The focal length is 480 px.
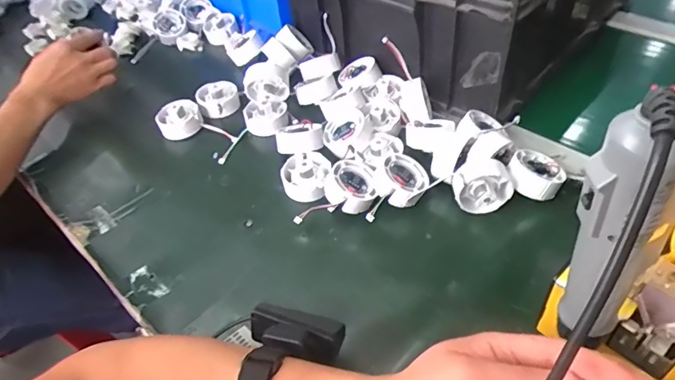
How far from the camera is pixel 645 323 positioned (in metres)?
0.319

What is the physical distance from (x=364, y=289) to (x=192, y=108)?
0.348 meters

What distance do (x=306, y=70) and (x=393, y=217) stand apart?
262 mm

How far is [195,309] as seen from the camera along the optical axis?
446 mm

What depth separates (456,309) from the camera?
41.4cm

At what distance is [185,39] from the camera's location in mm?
807

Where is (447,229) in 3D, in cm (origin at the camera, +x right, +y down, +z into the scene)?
(11.1, 3.9, 48.7)

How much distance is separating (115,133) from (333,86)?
308mm

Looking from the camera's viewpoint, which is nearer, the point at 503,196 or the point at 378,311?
the point at 378,311

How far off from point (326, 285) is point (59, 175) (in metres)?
0.401

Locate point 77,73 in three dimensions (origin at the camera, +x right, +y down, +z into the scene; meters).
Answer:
(-0.359, -0.160, 0.669)

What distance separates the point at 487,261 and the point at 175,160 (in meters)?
0.391

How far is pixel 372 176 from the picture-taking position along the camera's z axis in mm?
512

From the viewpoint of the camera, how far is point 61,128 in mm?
663

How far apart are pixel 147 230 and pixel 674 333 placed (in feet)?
1.588

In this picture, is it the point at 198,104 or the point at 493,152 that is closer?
the point at 493,152

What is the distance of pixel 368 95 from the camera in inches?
23.93

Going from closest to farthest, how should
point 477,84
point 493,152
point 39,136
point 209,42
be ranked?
point 493,152 → point 477,84 → point 39,136 → point 209,42

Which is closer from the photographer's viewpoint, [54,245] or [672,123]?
[672,123]

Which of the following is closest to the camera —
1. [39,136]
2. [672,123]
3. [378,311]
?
[672,123]

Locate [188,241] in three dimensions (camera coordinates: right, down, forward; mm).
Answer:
(-156, 54, 506)

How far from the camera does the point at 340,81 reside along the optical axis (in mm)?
635

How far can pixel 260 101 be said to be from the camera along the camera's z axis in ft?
2.023
